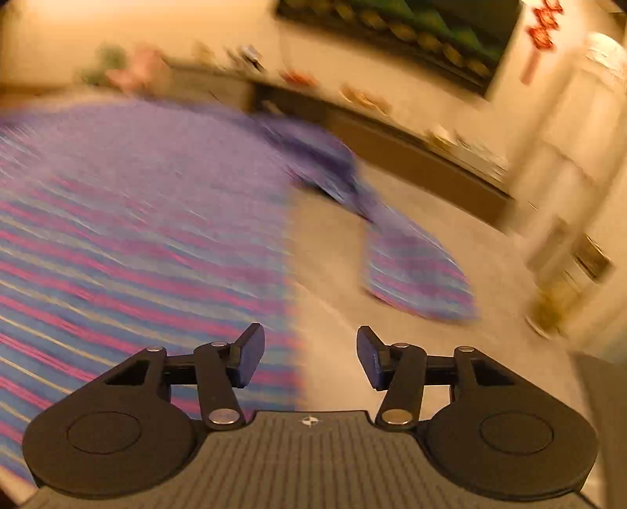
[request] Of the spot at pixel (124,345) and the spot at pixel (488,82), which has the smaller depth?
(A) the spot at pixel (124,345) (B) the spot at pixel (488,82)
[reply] A
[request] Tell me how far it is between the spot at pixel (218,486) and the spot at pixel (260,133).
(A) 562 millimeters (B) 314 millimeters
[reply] A
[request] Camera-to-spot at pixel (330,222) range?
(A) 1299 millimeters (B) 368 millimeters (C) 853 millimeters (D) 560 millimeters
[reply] B
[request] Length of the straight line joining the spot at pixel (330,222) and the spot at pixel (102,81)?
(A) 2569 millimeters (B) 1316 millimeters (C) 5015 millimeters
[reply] A
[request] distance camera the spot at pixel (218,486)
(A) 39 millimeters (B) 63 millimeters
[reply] A
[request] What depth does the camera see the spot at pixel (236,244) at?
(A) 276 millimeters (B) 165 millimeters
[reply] A
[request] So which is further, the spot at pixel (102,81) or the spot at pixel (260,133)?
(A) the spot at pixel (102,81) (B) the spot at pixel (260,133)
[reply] A
